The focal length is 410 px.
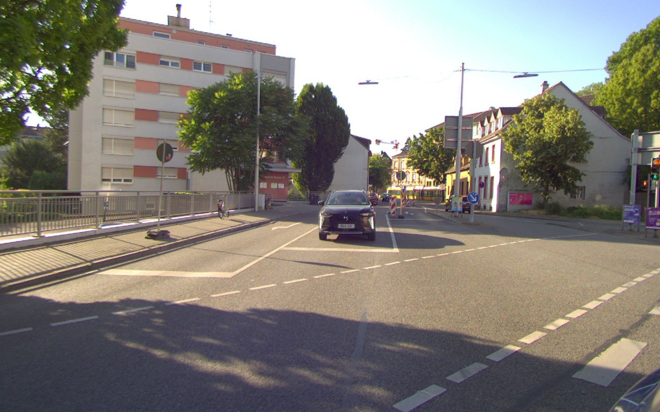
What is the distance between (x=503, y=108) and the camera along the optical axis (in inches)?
1628

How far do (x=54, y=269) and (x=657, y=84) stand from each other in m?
48.9

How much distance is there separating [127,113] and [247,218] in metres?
25.8

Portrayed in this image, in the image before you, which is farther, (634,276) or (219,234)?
(219,234)

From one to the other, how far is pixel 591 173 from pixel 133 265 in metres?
40.9

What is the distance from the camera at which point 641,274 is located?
817cm

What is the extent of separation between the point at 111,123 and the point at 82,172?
17.5 feet

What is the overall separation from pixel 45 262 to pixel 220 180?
34.8 metres

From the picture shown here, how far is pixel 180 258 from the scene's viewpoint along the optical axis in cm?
957

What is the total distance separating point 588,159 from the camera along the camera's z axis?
3865cm

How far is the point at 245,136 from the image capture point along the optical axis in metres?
25.4

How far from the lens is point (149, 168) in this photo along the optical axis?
40.4 m

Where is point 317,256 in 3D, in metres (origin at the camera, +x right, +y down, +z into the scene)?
(-0.31, 1.16, 9.92)

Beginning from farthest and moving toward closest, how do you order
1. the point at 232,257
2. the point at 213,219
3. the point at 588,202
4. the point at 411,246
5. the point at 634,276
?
the point at 588,202 → the point at 213,219 → the point at 411,246 → the point at 232,257 → the point at 634,276

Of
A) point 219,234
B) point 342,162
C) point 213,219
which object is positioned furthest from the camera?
point 342,162

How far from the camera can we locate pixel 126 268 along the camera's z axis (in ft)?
27.2

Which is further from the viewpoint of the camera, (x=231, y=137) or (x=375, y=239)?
(x=231, y=137)

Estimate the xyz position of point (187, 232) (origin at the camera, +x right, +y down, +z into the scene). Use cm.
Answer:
(-491, 90, 1392)

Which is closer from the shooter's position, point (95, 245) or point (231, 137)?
point (95, 245)

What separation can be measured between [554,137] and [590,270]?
89.3 feet

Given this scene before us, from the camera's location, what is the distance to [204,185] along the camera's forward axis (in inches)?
1632

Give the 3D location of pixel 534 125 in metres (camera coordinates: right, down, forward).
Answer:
(16.78, -6.42, 35.10)

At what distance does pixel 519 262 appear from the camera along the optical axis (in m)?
9.42
